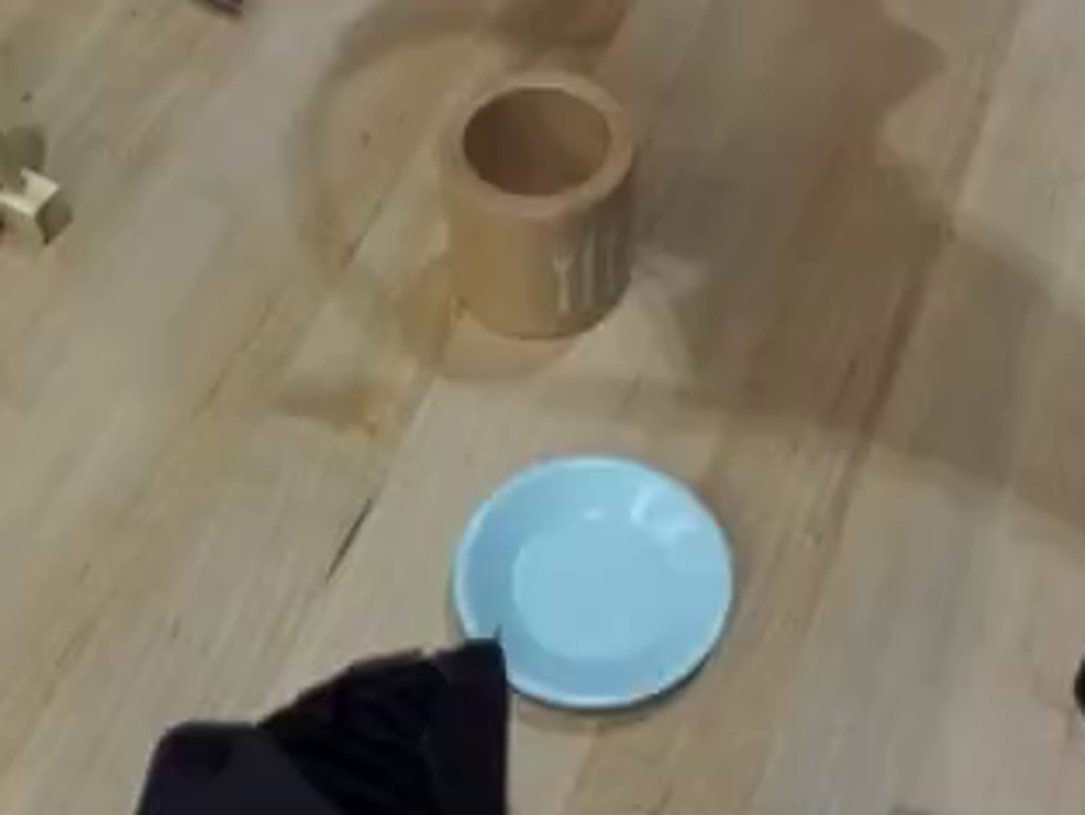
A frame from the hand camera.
I'm curious how wide the blue plate at pixel 594,580 is. Measure in millimetres. No need to be exact. Digits only.

77

Wider than 120 mm? I mean the wooden cup at pixel 539,147. (Y/N)

N

Tell me the distance from the viewpoint to the blue plate at pixel 594,580. Measure in millimetres. No need to be exact. Digits only.

365

